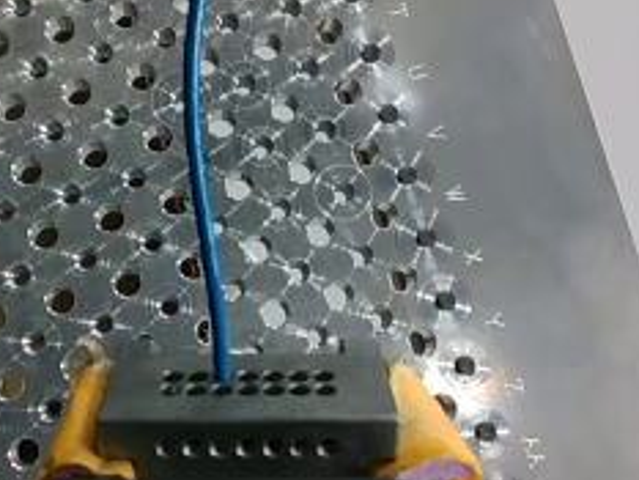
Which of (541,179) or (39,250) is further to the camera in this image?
(541,179)

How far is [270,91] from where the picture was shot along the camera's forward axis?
0.255 meters

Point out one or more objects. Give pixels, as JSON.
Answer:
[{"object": "blue cable", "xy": [198, 163]}, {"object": "black connector", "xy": [248, 404]}]

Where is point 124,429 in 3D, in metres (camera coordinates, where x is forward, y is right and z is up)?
(0.103, -0.025, -0.024)

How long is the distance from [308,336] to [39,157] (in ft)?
0.315

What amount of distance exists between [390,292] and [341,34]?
8.2 centimetres

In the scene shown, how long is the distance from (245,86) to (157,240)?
0.055m

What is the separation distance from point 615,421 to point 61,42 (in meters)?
0.203

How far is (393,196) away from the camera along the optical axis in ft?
0.838

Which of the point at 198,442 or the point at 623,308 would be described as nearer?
the point at 198,442

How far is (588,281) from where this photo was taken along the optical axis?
26.1 centimetres

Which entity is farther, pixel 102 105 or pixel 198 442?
pixel 102 105

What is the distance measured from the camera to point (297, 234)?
249mm

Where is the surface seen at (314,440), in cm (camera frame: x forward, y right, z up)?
(10.4, -0.1, -2.5)

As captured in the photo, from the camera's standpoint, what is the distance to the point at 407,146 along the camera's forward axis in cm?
25.9

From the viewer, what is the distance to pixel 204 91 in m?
0.251

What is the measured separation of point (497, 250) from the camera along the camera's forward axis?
25.8 centimetres

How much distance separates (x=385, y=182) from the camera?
0.256 meters
